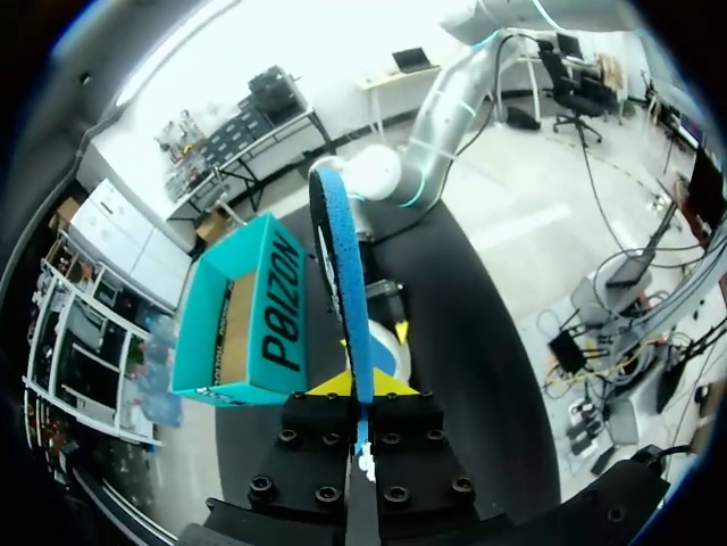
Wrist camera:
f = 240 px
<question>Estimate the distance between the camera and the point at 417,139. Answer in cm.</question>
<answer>roughly 38.3 cm</answer>
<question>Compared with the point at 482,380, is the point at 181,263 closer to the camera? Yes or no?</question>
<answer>no</answer>
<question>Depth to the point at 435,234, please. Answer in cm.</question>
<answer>roughly 51.3 cm</answer>
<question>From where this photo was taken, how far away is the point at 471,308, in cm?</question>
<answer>roughly 39.6 cm</answer>
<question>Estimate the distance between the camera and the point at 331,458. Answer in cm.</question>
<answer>roughly 5.9 cm</answer>
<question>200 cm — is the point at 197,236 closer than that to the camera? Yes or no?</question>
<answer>no</answer>
